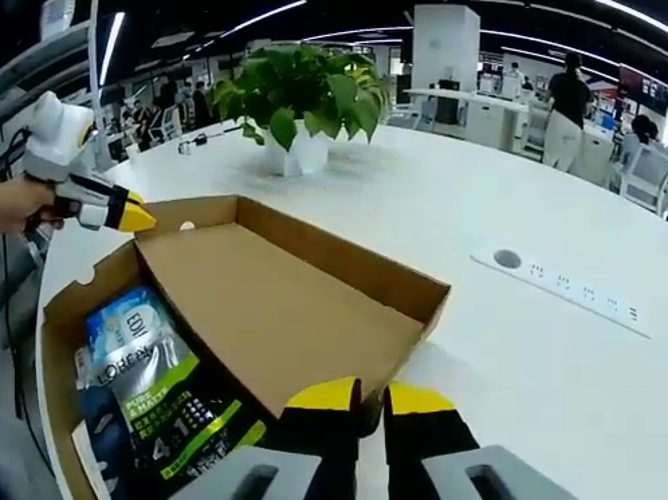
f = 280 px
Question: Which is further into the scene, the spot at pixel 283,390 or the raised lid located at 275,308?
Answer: The raised lid located at 275,308.

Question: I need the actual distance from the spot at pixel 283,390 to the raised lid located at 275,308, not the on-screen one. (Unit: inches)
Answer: 3.2 in.

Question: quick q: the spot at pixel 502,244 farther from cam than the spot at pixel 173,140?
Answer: No.

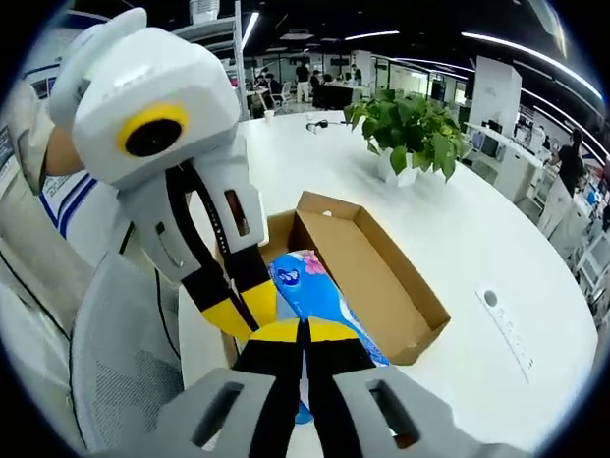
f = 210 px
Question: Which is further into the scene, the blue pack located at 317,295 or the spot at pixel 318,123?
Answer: The spot at pixel 318,123.

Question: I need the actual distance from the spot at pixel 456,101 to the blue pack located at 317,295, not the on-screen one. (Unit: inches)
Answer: 253.1 in.

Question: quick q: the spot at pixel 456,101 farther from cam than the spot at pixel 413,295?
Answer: Yes.

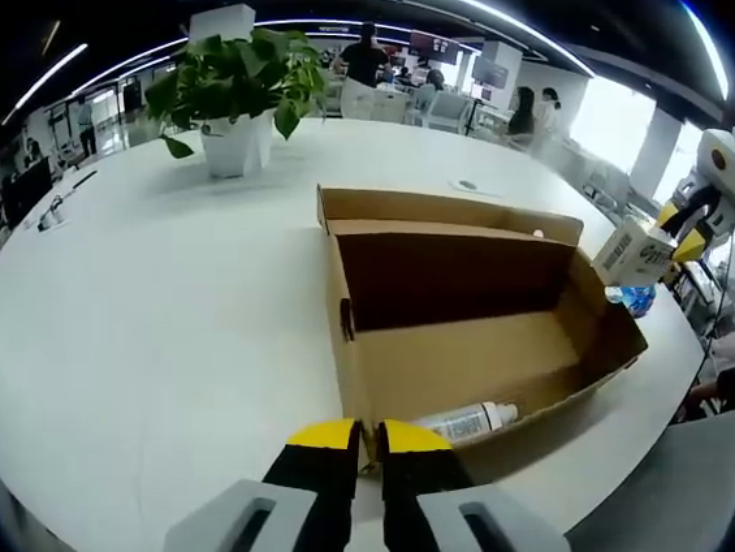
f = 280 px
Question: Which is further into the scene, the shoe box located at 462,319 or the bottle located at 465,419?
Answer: The shoe box.

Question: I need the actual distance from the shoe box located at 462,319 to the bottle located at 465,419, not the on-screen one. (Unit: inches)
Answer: 4.9 in.

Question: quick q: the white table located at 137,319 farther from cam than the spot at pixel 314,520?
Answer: Yes.

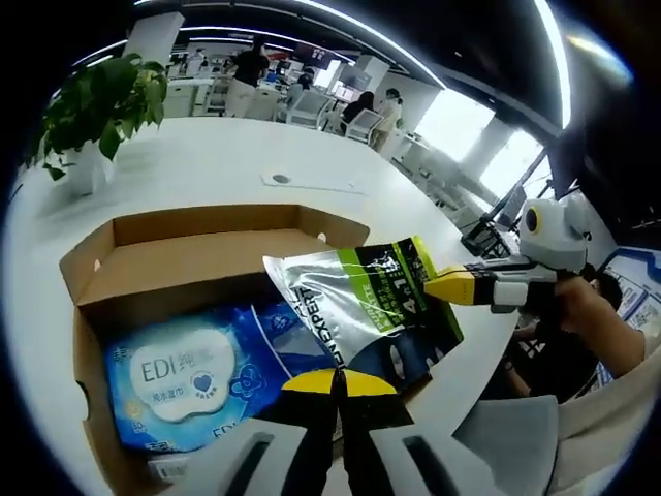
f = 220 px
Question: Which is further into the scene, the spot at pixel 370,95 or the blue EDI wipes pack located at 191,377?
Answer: The spot at pixel 370,95.

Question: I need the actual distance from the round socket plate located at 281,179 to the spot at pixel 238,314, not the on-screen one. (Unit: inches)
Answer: 15.2 in.

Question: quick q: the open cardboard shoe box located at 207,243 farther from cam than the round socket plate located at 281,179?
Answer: No.

